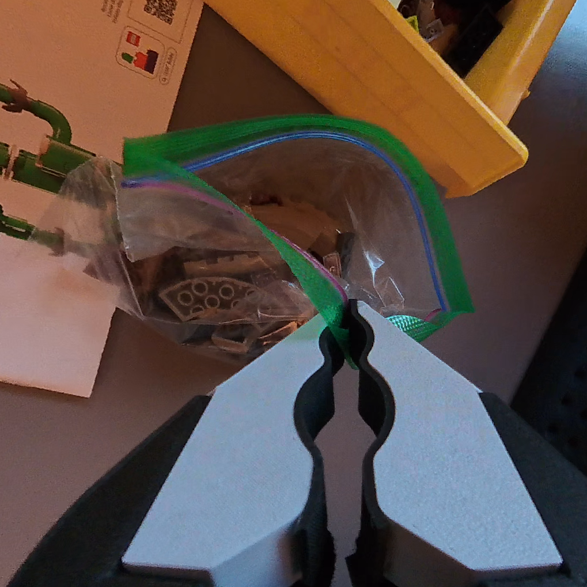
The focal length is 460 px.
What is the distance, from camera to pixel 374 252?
19.5 centimetres

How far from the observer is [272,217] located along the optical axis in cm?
20.5

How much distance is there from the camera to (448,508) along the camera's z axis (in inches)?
2.60

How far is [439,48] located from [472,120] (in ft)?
0.407

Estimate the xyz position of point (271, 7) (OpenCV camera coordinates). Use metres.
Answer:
(-0.006, -0.111, 0.203)

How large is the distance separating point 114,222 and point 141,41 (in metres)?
0.090

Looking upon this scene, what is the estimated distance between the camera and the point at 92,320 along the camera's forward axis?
0.748ft

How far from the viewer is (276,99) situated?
25.2 centimetres

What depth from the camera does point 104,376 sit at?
230 mm

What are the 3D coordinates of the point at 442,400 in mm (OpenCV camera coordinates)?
(31, 22, 89)

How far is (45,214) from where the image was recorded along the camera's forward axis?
0.731ft

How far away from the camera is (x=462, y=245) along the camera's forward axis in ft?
0.947

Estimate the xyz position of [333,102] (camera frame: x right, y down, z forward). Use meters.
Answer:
(0.023, -0.093, 0.244)

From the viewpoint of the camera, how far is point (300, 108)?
255 millimetres
